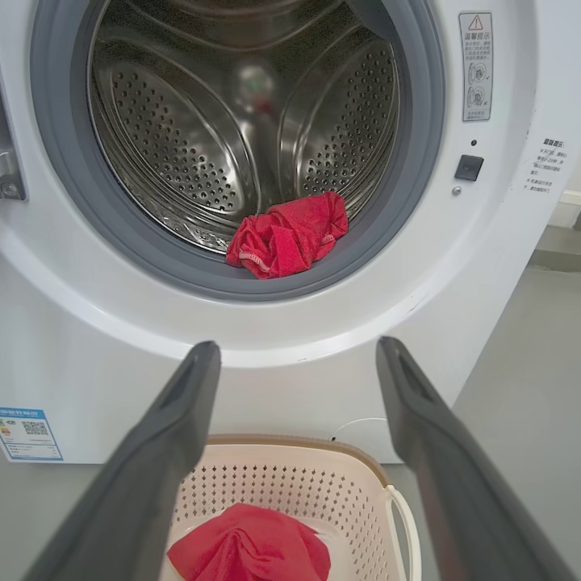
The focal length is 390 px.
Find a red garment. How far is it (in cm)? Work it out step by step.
Position in the image: (283, 239)
Edges: (226, 254), (347, 223)
Size in the image = sqrt((347 - 226)^2 + (254 - 223)^2) = 125 px
Physical size ≈ 13.7 cm
Distance from the camera = focal length * physical size / size in the image = 390 * 13.7 / 125 = 42.7 cm
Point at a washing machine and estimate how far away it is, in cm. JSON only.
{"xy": [47, 142], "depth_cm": 30.4}
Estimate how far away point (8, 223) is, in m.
0.338
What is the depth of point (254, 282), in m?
0.402
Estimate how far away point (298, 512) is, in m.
0.519
